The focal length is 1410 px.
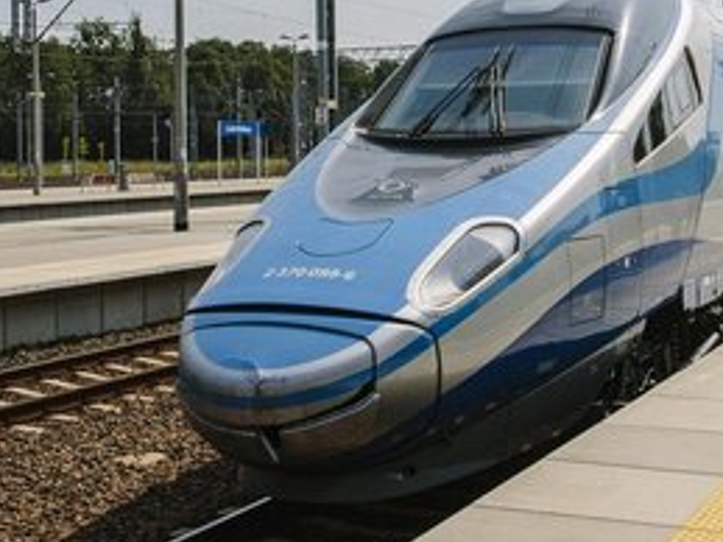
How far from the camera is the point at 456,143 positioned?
7.97 metres

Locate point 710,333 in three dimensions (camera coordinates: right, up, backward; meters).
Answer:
(2.73, -0.49, -10.95)

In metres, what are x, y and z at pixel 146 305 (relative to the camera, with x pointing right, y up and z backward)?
(-2.59, -0.41, -17.27)

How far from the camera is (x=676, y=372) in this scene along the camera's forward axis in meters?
9.77

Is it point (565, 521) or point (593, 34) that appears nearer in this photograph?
point (565, 521)

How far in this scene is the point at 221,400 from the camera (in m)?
6.26

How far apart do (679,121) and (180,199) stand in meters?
19.8

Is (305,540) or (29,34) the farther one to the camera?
(29,34)

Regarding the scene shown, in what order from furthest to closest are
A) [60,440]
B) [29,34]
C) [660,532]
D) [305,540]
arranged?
1. [29,34]
2. [60,440]
3. [305,540]
4. [660,532]

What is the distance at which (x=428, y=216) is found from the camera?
6.96 m

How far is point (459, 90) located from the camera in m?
8.55

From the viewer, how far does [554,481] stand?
22.0 ft

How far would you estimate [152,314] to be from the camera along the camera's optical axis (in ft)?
57.1

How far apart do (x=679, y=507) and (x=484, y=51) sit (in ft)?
11.9

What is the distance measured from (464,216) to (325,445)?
4.66ft

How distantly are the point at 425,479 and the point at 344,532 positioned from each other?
1.00m

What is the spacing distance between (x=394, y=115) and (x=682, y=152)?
1875 millimetres

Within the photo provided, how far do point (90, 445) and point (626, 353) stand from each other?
13.2 feet

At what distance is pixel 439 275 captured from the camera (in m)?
6.57

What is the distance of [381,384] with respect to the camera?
6.17m

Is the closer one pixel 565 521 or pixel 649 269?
pixel 565 521

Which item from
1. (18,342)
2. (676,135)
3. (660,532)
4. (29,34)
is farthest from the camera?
(29,34)

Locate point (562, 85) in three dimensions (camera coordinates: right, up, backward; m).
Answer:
(1.20, 1.11, -8.33)
